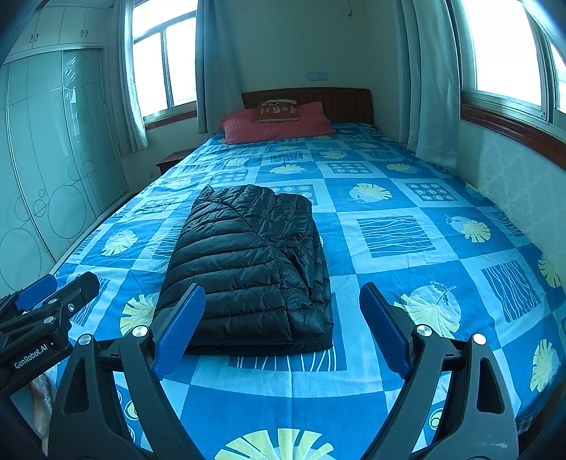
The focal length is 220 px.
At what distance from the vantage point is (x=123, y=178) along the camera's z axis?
2076mm

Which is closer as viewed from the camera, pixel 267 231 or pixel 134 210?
pixel 267 231

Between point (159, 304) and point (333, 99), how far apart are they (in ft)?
6.312

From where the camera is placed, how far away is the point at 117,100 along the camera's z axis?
149.9cm

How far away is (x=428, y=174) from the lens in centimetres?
72.8

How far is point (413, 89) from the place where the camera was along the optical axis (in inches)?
27.65

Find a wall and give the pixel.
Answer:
(513, 184)

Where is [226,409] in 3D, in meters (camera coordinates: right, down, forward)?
(-0.069, 0.217, 0.189)

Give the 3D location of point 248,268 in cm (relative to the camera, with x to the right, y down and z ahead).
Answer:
(-4.5, 5.2, 27.8)

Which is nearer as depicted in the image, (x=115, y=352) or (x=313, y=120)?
(x=115, y=352)

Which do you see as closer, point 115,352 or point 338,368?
point 115,352

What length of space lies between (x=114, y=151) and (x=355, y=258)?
275.4cm

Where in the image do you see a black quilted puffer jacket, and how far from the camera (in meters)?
(248,269), 0.277 meters

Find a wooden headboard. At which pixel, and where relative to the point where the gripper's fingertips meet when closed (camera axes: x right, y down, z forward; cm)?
(336, 103), offset (45.7, -112.3, 149.6)

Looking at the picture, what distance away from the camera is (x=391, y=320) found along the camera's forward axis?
0.257 ft

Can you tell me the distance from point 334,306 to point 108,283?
0.491 metres

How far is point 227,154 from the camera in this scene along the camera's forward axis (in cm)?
118.3

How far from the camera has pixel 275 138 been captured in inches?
55.16

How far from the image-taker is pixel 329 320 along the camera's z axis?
0.906ft

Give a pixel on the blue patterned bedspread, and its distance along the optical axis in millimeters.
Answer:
[407,283], 341 millimeters

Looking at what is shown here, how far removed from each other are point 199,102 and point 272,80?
2.227 feet
